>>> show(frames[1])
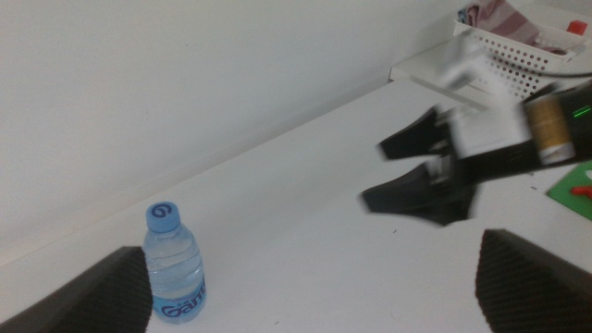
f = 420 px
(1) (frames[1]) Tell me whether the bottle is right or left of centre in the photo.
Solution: Left.
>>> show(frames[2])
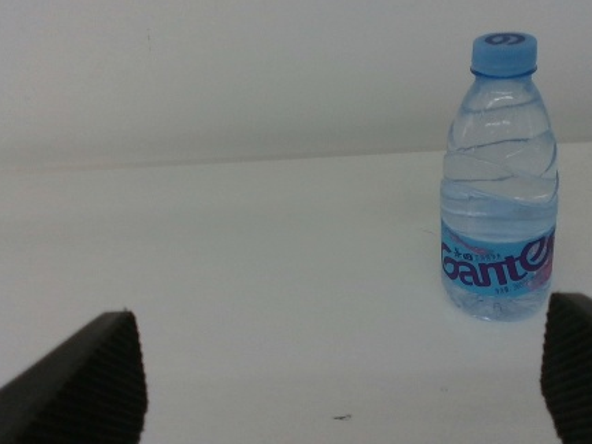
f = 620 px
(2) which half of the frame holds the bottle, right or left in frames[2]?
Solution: Right.
